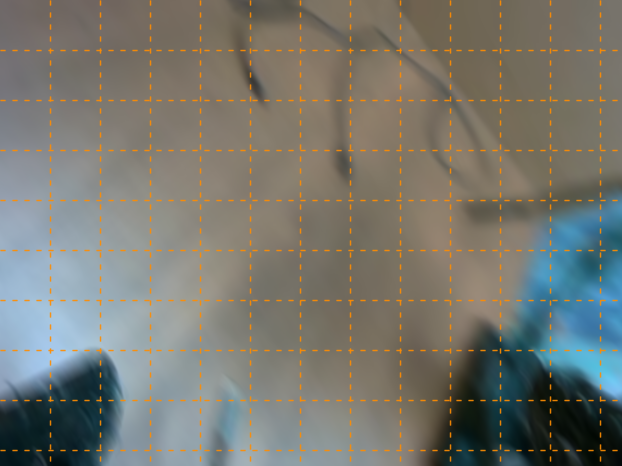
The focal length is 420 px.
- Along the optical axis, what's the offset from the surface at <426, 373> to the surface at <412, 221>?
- Something like 8.2 cm.
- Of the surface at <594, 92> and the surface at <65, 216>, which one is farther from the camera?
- Farther: the surface at <594, 92>
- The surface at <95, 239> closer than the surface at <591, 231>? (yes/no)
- yes
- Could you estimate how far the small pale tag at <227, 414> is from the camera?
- 38.2 cm or so.
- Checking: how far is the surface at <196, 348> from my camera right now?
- Depth: 38.6 cm.
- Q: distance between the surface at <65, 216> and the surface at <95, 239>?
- Close to 3.0 cm.
